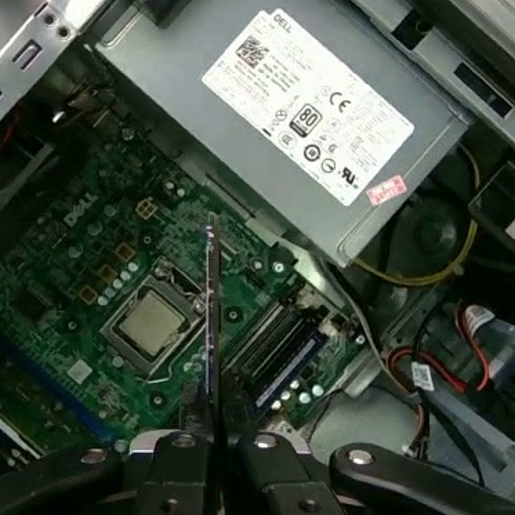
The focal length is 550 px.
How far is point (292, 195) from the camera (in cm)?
21.8
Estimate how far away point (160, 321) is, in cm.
35.4
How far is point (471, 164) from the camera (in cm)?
28.8
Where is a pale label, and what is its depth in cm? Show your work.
Position in the image: (293, 101)
Endpoints: (236, 40), (381, 167)
Size in the image = sqrt((381 - 236)^2 + (167 - 40)^2) = 193 px
Physical size: about 7.7 cm
Distance = focal length * physical size / size in the image = 550 * 7.7 / 193 = 21.9 cm
